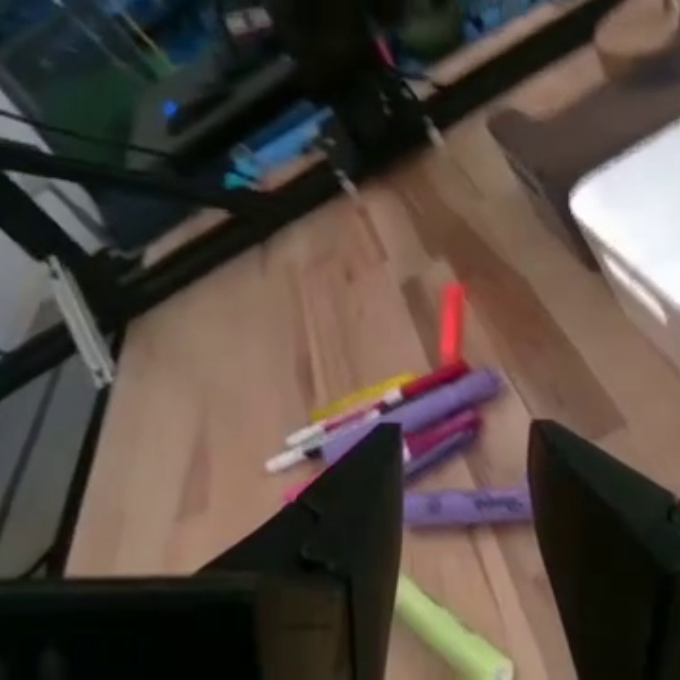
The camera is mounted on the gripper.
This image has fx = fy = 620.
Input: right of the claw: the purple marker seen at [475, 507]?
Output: Yes
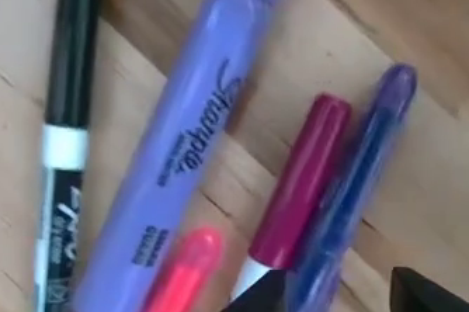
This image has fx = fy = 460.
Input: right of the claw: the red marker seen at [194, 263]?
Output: No
